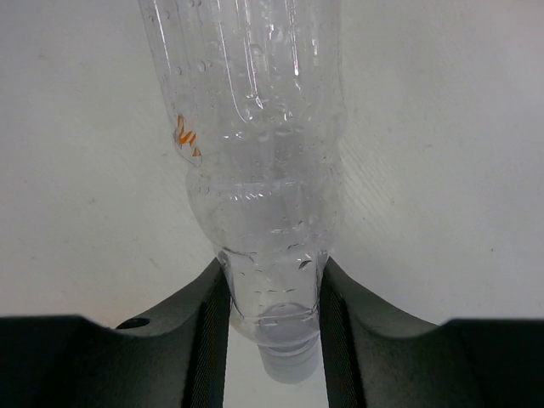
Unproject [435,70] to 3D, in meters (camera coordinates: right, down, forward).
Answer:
(0.103, -0.091, 0.217)

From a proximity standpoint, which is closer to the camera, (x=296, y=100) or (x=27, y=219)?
(x=296, y=100)

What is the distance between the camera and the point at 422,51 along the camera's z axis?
21.4 centimetres

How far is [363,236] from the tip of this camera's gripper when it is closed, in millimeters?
112

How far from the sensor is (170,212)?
24.3 cm

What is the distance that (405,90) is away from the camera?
0.722 feet

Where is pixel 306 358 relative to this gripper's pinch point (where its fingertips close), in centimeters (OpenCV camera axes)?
(1.4, 5.1, 0.4)

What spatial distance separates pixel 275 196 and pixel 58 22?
0.217 meters

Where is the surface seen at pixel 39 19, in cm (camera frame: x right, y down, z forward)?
(-15.7, -12.5, 21.7)

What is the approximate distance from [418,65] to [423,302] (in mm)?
169

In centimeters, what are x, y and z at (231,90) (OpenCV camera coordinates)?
(-1.4, -3.5, 9.8)

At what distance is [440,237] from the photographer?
0.241 metres

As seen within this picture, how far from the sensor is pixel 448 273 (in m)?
0.247

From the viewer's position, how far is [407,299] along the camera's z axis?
252 mm

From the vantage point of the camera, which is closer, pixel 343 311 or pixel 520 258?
pixel 343 311

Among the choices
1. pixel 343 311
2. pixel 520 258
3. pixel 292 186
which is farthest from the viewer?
pixel 520 258

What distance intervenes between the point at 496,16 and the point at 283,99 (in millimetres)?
197

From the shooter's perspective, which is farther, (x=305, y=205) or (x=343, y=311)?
(x=305, y=205)

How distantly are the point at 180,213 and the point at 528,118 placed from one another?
0.813ft

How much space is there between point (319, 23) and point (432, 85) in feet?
0.276

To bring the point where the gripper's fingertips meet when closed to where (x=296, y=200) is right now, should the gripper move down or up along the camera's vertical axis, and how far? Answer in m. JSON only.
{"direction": "up", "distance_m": 0.021}

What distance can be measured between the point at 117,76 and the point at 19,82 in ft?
0.225

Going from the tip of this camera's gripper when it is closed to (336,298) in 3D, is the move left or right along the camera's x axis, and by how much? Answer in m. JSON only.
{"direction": "right", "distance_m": 0.017}

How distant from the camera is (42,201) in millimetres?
244

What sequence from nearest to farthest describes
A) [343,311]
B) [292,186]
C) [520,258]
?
1. [343,311]
2. [292,186]
3. [520,258]

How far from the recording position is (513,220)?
23.7 centimetres

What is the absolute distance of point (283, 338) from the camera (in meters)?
0.129
